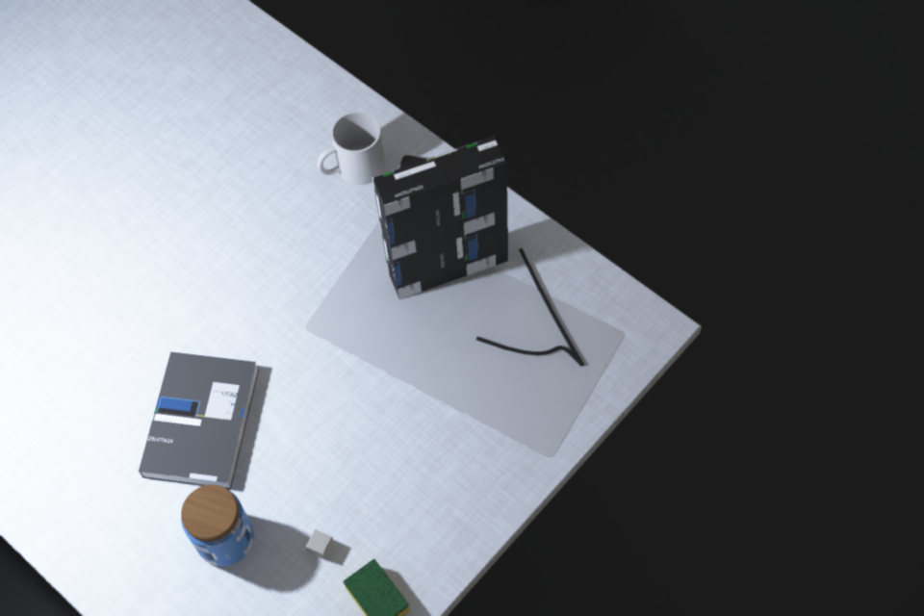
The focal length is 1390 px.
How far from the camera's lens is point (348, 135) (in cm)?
234.2

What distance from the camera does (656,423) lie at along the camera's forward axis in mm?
3025

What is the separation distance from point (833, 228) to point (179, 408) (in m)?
1.73

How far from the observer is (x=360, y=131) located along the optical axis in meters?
2.34

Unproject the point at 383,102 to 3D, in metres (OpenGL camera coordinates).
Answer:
(-0.136, 0.357, -2.422)

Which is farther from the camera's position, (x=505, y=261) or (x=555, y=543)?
(x=555, y=543)

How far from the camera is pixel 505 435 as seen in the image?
2125mm

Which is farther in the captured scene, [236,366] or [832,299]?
[832,299]

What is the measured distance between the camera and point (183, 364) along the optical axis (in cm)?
216.8

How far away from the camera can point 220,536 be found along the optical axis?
6.377 feet

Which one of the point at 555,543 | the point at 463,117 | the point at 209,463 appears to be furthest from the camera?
the point at 463,117

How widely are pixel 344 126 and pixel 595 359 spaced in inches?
22.56

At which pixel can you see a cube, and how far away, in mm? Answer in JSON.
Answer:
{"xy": [320, 545], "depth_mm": 2024}

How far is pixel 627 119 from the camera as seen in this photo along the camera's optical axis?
3397 millimetres

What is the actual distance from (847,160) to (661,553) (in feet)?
3.57

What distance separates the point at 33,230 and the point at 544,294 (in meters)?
0.86

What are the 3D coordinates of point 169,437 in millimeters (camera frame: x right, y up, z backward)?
(-443, -196, -2112)

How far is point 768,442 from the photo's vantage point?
299.5cm
